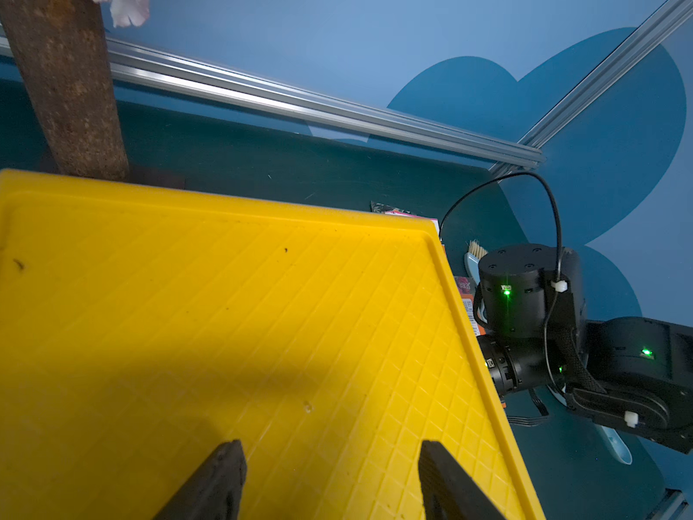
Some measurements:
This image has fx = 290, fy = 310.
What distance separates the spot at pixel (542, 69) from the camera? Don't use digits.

Fifty-seven centimetres

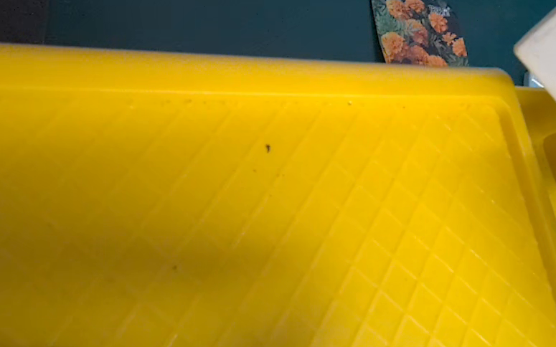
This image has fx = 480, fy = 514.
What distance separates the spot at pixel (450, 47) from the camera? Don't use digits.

Forty-eight centimetres

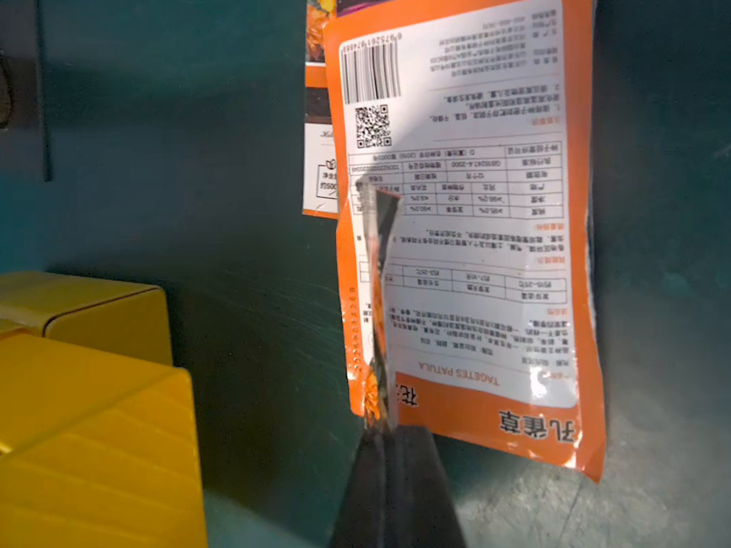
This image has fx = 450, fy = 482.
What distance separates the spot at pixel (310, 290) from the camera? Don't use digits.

Twenty-four centimetres

